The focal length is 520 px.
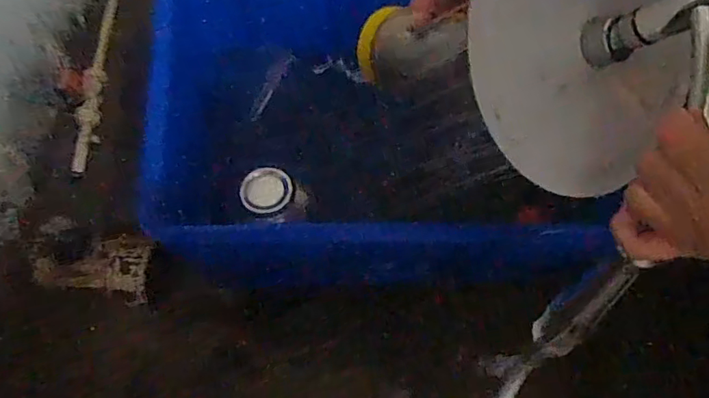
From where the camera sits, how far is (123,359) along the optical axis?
0.61 m

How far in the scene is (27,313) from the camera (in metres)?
0.61

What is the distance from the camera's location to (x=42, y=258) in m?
0.65

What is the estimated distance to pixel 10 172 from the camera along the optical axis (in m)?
0.66

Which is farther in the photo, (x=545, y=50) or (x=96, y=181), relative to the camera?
(x=96, y=181)

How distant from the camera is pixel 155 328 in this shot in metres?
0.65

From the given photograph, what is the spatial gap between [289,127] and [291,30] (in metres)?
0.12

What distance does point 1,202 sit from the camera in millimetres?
646

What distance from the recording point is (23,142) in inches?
26.92

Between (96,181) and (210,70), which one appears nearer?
(210,70)

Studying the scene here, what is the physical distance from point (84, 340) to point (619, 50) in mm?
619

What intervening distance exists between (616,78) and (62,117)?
0.69m

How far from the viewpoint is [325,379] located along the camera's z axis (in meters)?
0.64

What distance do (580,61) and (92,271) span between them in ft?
2.00

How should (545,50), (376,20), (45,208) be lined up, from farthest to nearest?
(45,208)
(376,20)
(545,50)

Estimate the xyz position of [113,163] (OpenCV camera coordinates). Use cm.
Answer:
(-34.4, -5.0, 74.4)

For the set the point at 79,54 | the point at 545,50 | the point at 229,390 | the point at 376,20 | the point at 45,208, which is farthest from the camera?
the point at 79,54

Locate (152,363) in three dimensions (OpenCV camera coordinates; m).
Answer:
(-0.239, 0.195, 0.618)

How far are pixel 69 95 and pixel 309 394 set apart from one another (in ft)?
1.72

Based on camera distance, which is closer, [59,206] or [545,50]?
[545,50]

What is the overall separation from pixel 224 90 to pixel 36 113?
280mm

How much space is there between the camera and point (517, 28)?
0.31 meters

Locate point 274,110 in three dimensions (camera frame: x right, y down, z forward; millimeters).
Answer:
(-99, -109, 643)
